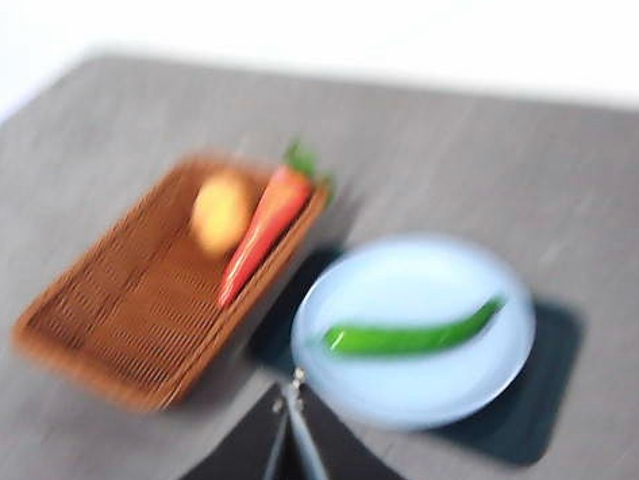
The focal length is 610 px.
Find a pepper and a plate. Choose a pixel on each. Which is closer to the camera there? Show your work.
Pepper: pixel (346, 337), depth ≈ 51.9 cm
Plate: pixel (408, 279), depth ≈ 58.4 cm
Comparison: 51.9 < 58.4
Closer to the camera: pepper
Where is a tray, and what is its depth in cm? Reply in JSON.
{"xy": [133, 323], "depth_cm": 59.2}
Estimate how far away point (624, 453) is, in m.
0.446
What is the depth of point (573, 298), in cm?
54.9
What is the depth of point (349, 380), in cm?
52.2
